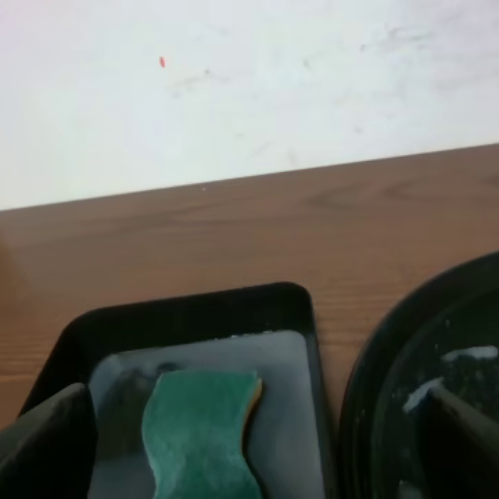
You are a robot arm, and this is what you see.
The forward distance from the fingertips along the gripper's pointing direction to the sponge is 11 centimetres.
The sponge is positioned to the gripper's left.
